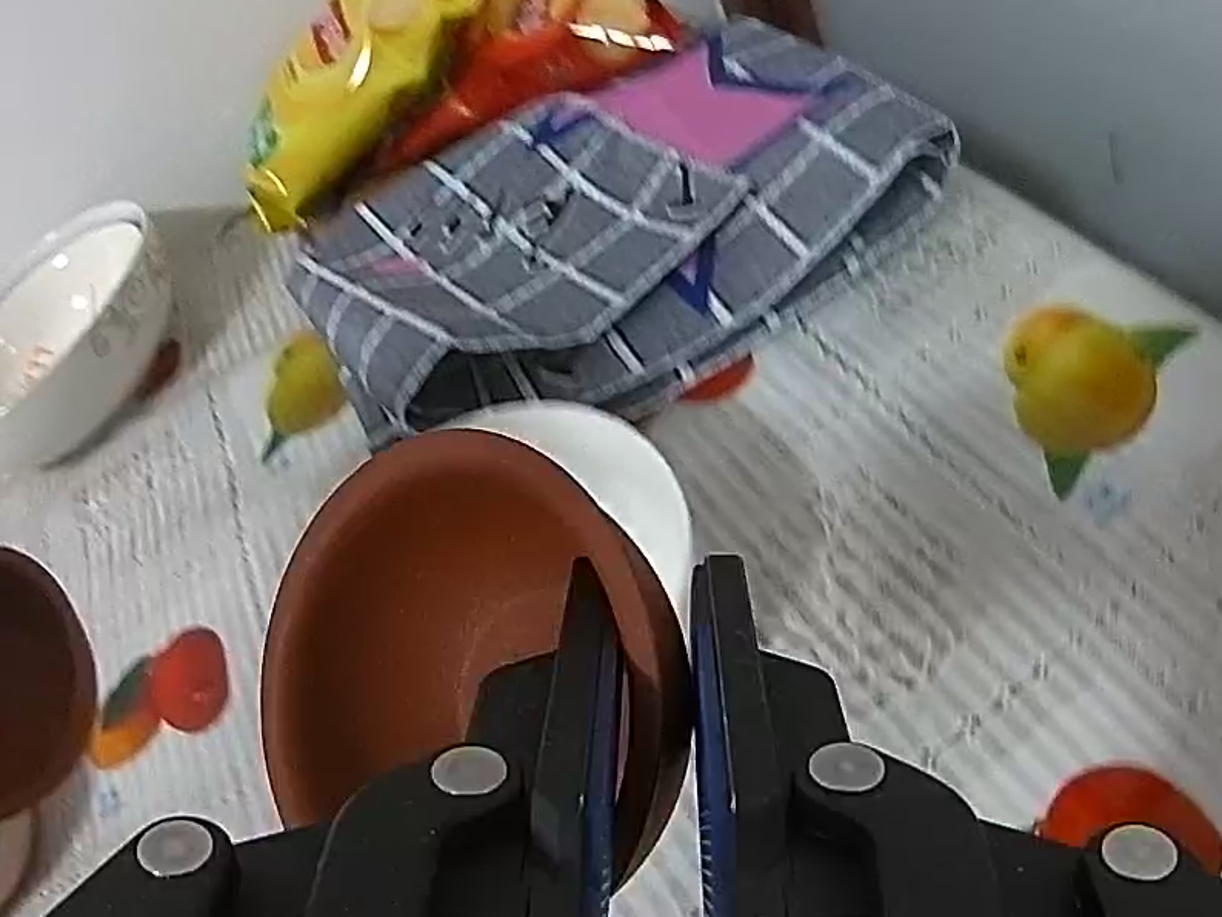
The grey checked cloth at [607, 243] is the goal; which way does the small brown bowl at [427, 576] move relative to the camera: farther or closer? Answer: farther
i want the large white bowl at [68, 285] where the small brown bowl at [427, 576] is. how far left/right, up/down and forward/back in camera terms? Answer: 35.7 cm right, then 7.4 cm down, then 41.0 cm back
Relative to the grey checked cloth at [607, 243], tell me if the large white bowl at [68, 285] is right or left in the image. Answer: left
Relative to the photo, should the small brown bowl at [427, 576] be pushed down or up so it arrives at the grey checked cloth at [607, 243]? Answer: up
